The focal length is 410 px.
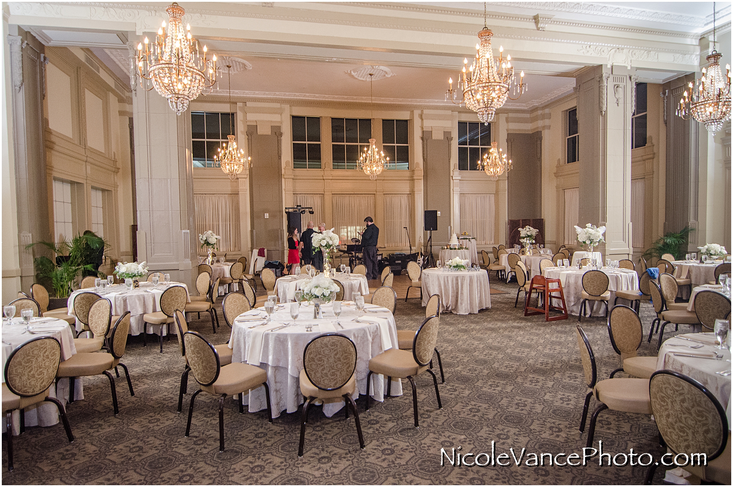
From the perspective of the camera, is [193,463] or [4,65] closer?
[193,463]

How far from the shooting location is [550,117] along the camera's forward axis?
50.6 ft

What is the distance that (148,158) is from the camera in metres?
7.77

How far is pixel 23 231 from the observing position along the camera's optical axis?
7.36 m

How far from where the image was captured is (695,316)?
5.31 meters

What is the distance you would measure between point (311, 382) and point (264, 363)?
795mm

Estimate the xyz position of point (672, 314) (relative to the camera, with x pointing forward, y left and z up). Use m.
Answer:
(5.47, -4.03, -0.93)

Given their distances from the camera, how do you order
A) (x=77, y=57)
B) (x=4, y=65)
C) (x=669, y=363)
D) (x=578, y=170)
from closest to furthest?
1. (x=669, y=363)
2. (x=4, y=65)
3. (x=77, y=57)
4. (x=578, y=170)

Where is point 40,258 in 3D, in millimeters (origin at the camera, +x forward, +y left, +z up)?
(7469, 5863, -274)

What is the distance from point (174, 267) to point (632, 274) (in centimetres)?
838

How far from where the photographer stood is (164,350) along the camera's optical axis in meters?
5.83

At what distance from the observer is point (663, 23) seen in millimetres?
9367

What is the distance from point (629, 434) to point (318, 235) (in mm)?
4595

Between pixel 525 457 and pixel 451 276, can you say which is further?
pixel 451 276

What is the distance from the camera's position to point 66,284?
730cm

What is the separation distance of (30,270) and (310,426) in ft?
22.3

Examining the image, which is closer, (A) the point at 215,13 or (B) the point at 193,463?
(B) the point at 193,463

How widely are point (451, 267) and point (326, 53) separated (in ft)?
17.0

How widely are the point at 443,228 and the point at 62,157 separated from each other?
11.5m

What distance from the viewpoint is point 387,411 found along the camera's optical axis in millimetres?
3850

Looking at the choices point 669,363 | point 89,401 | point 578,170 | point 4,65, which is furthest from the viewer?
point 578,170

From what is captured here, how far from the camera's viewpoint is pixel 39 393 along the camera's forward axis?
3152 millimetres

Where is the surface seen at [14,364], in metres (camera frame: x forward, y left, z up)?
(2.96, 2.51, -0.87)
